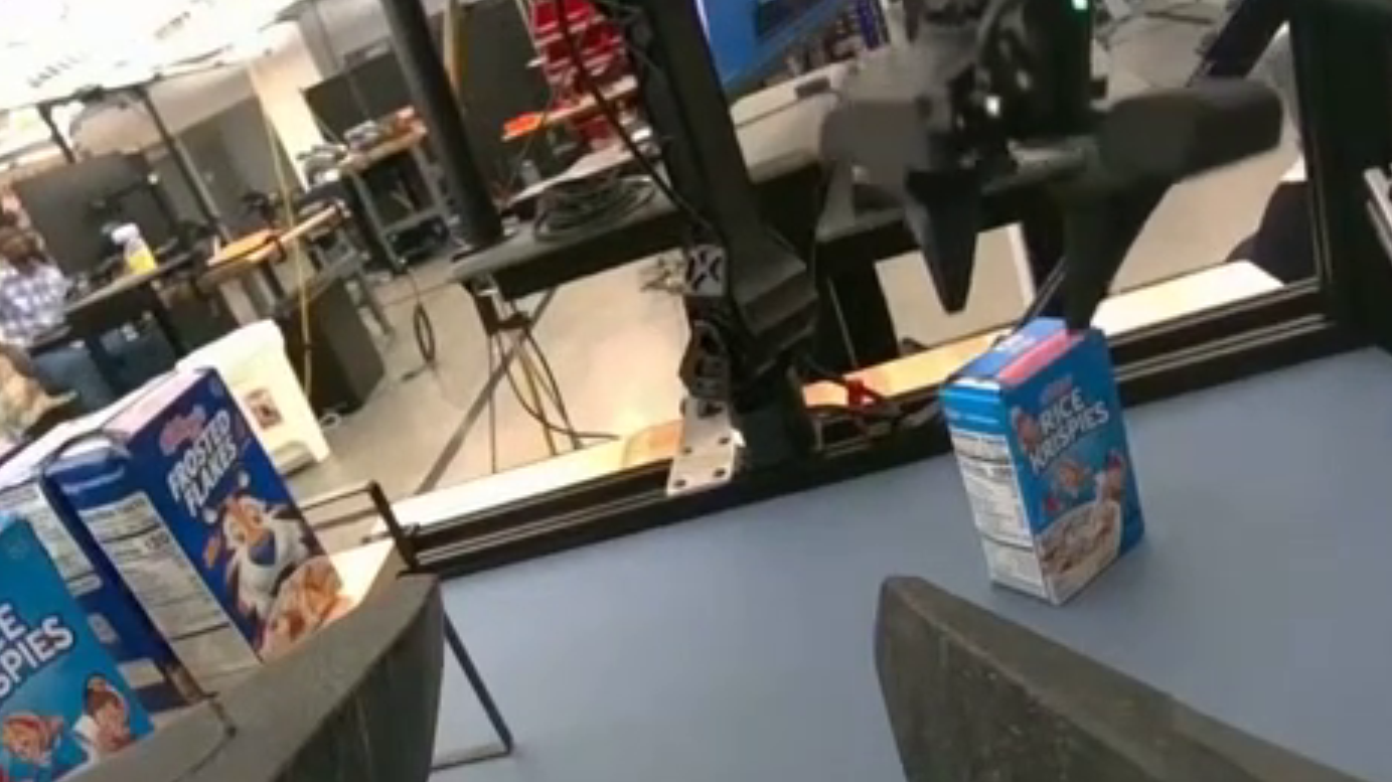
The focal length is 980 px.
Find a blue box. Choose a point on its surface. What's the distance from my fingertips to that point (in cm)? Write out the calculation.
Where the fingertips would meet: pixel (663, 618), depth ≈ 11.0 cm
Blue box: pixel (173, 484), depth ≈ 38.3 cm
Forward = object depth - fingertip depth = 38.3 - 11.0 = 27.3 cm
Right of the fingertips ≈ -16.7 cm
Down from the fingertips ≈ -0.4 cm
Straight-line distance = √(forward² + right² + down²) = √(27.3² + (-16.7)² + (-0.4)²) = 32.0 cm
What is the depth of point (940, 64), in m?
0.381
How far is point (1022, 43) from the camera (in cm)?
38.1
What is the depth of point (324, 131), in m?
5.014
